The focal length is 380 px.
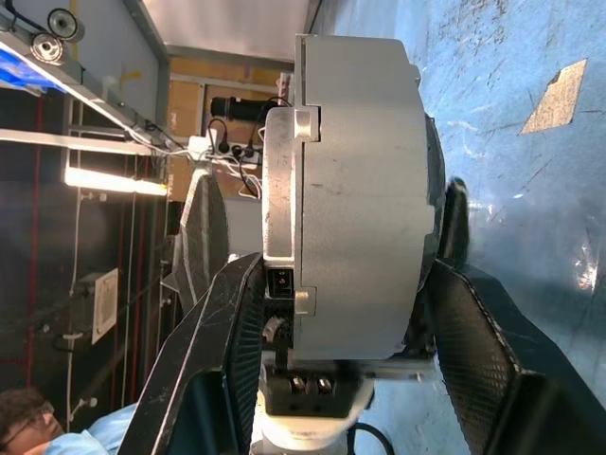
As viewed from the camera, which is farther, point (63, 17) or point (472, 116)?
point (63, 17)

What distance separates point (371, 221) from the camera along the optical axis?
7.8cm

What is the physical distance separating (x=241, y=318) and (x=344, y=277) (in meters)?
0.024

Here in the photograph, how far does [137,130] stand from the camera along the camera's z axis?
0.906 m

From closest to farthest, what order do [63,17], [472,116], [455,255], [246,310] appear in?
[246,310] < [455,255] < [472,116] < [63,17]

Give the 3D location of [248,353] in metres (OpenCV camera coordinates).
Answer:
(-0.010, 0.025, 0.076)

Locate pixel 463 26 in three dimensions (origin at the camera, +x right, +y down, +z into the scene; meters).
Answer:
(0.094, -0.117, 0.212)

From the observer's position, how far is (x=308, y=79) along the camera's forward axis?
0.291 feet

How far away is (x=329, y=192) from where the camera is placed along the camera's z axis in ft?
0.259

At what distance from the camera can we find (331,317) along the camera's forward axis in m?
0.086

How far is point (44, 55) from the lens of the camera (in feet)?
1.492

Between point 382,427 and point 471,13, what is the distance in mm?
269

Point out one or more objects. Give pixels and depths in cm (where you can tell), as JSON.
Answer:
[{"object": "person", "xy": [29, 417]}, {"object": "lid", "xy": [281, 203], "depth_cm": 9.1}]

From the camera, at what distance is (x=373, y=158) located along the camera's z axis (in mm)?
80

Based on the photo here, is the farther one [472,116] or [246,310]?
[472,116]

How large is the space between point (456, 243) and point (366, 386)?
6.7 centimetres

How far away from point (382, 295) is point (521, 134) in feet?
0.394

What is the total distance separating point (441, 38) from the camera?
0.236m
